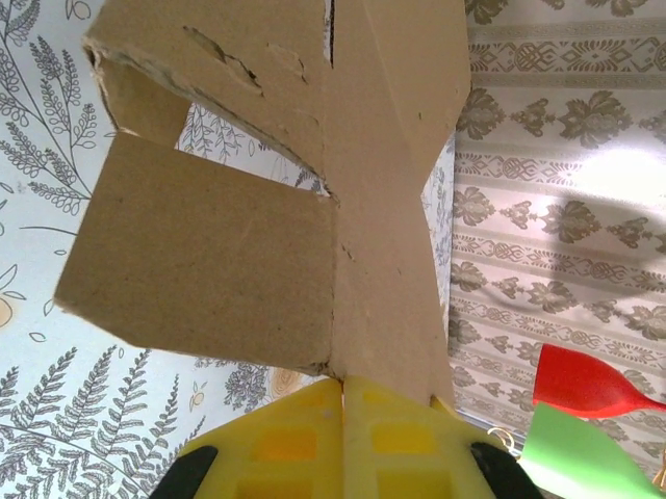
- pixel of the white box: White box not found
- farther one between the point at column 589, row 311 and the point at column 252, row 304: point at column 589, row 311
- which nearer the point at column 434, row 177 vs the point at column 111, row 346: point at column 111, row 346
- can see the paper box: Yes
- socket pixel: Not found
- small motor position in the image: Small motor not found
